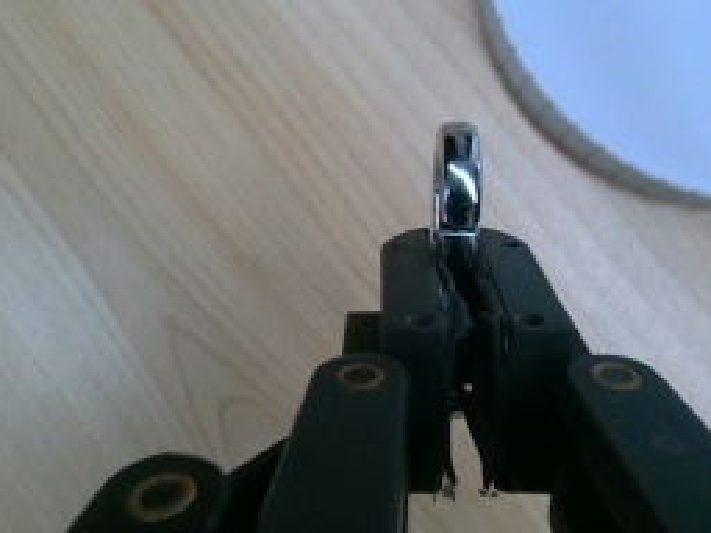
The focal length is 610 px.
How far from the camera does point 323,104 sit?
7.62 inches

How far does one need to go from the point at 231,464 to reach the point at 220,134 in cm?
10.3

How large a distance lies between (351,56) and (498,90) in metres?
0.049

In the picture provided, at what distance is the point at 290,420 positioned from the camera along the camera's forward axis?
0.622 ft

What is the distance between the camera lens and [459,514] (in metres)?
0.185

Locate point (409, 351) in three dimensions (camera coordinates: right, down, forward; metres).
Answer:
(0.007, 0.011, 0.079)

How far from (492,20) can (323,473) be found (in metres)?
0.164

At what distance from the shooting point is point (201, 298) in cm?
19.3

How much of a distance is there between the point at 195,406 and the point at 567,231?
0.420 feet

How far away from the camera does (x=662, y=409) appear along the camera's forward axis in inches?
2.52

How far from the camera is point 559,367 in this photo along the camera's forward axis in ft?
0.252

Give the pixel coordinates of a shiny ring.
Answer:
(456, 184)

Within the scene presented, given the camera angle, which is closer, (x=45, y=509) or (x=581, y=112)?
(x=581, y=112)

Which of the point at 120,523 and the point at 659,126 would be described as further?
the point at 659,126

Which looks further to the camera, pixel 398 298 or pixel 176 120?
pixel 176 120

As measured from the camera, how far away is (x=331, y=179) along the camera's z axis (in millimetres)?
192

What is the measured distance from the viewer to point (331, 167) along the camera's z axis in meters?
0.192

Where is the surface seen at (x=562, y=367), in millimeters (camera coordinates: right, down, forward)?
(27, 13, 77)
